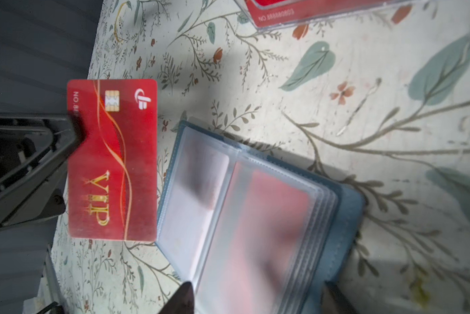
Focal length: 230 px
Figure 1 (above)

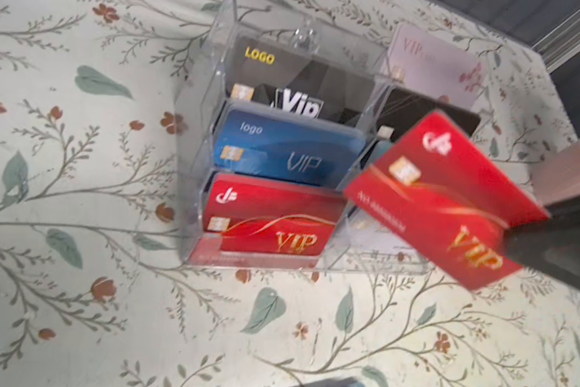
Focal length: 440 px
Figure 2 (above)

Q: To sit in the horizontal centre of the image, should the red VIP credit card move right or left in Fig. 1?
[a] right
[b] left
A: a
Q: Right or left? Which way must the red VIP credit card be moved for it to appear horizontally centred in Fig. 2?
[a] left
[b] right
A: a
